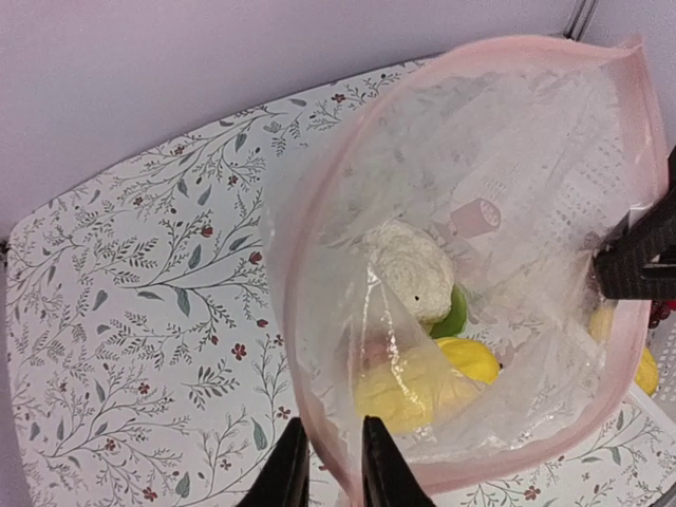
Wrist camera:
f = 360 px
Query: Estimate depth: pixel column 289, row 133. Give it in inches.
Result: 18.0 in.
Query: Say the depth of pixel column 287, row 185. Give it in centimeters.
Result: 42.7 cm.
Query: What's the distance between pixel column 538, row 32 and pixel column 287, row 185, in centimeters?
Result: 56.4 cm.
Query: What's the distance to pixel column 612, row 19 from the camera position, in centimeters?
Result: 43.6 cm.
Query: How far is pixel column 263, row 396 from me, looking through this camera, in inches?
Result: 13.4 in.
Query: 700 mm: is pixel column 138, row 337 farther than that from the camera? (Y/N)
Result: N.
